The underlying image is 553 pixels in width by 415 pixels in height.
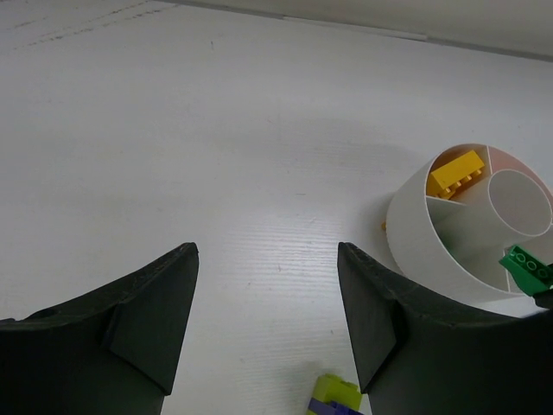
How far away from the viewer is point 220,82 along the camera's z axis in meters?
0.412

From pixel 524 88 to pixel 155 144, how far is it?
1.854 ft

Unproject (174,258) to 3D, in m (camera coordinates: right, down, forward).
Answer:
(-0.037, 0.016, 0.121)

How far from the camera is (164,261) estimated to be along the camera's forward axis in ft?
0.383

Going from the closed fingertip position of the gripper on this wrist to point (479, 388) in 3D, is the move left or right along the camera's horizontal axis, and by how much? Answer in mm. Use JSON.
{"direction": "right", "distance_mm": 36}

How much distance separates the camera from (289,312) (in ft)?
1.067

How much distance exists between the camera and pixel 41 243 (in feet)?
0.995

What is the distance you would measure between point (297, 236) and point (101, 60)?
0.305 meters

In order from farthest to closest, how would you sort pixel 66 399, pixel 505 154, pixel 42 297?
1. pixel 505 154
2. pixel 42 297
3. pixel 66 399

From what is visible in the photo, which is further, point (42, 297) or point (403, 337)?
point (42, 297)

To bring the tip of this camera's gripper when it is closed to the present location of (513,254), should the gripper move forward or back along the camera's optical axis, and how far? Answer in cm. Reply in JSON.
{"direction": "forward", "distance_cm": 8.9}

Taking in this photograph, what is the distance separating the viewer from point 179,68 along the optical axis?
1.336 ft

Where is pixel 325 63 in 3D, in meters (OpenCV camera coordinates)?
(0.063, -0.203, 0.461)

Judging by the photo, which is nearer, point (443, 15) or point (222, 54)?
point (222, 54)

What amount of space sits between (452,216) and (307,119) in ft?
0.663

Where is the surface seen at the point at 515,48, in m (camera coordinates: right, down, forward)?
(0.403, -0.279, 0.570)

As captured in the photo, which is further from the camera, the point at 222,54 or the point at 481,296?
the point at 222,54

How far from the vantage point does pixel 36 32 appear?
385mm

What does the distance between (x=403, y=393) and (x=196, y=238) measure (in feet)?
0.925

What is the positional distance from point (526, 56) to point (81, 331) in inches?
29.07

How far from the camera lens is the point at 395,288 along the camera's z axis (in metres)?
0.091

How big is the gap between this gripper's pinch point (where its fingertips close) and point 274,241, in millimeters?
200

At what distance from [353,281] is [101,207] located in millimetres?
290

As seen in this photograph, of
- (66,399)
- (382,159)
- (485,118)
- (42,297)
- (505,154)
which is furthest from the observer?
(485,118)

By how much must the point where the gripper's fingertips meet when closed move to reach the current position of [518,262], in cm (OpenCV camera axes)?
(17.2, 1.9, 8.3)

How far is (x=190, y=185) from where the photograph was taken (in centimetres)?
35.4

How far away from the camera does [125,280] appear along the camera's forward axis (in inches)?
3.91
